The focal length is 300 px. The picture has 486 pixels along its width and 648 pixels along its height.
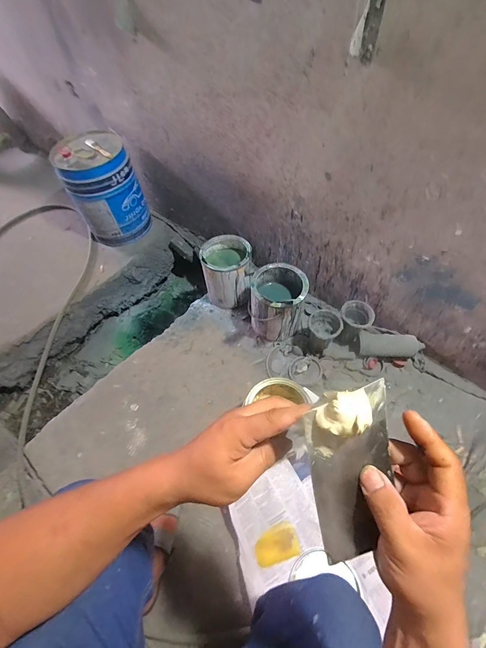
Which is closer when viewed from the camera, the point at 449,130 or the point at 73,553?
the point at 73,553

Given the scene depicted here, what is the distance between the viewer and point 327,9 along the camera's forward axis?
1.688 ft

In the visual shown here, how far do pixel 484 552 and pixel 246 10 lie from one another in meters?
1.263

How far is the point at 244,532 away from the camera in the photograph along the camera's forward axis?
27.22 inches

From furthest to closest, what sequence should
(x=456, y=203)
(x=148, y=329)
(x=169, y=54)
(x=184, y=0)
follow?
(x=148, y=329), (x=169, y=54), (x=184, y=0), (x=456, y=203)

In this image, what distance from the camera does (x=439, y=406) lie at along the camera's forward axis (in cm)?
85.9

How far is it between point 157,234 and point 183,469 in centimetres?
125.9

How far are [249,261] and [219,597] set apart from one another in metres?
0.854

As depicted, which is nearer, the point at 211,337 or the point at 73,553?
the point at 73,553

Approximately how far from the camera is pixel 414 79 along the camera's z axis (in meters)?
0.511

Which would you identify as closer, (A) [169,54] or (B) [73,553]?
(B) [73,553]

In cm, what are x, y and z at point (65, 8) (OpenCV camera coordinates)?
(-55.3, -98.6, 93.7)

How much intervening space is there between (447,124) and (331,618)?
789 millimetres

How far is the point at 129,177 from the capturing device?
1.155 metres

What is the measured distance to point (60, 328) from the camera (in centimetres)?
114.7

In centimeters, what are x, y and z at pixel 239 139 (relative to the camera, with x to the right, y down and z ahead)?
(-1.1, -51.4, 83.9)

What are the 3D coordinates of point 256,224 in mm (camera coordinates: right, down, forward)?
(46, -342, 1036)

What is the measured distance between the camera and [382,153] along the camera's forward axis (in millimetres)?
623

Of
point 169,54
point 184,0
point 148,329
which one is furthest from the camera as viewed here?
point 148,329

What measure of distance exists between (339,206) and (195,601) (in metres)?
0.969

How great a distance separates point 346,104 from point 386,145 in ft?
0.373

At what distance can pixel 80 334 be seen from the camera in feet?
4.051

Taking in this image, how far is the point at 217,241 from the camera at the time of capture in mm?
1029
